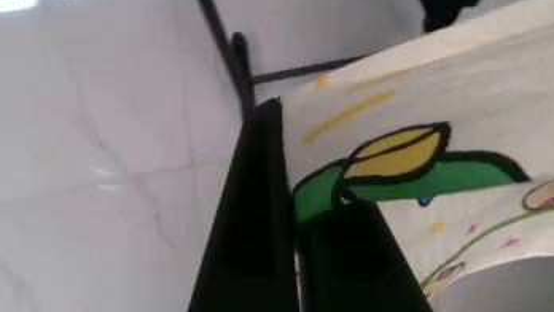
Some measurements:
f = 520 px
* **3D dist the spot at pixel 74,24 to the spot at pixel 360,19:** 0.7 metres
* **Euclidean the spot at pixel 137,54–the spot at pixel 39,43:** 0.3 metres
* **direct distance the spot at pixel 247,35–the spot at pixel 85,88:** 0.4 metres
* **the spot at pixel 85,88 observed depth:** 1.2 metres
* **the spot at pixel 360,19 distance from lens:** 1.2 metres
